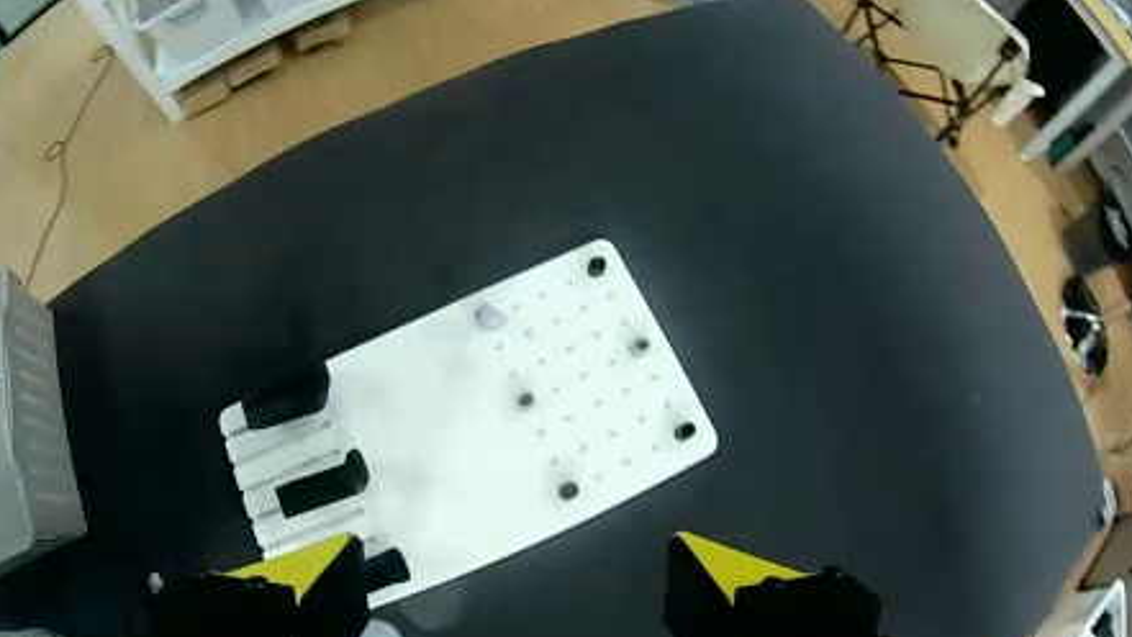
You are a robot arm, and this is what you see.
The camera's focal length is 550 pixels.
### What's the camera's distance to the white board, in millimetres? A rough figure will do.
329 mm.

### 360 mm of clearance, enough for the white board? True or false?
True.

